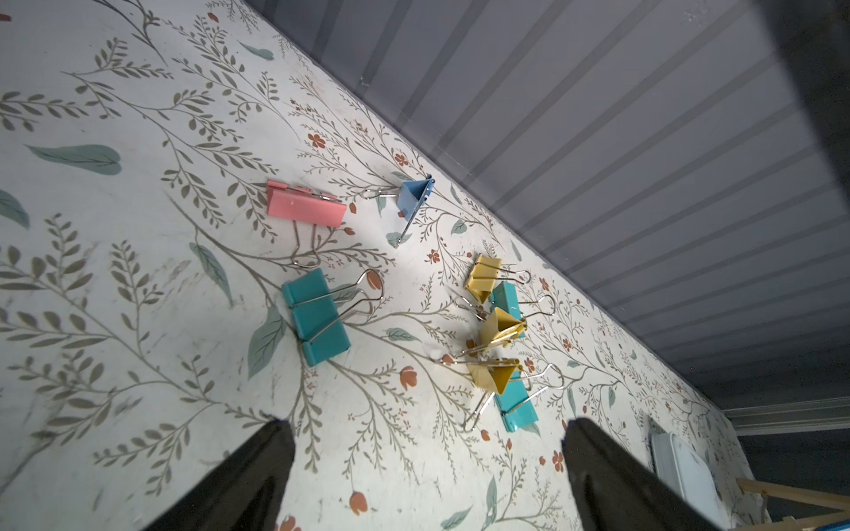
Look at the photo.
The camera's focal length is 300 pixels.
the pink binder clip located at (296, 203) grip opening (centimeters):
2.2
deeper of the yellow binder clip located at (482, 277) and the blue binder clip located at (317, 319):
yellow binder clip
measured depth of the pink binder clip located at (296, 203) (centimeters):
20.4
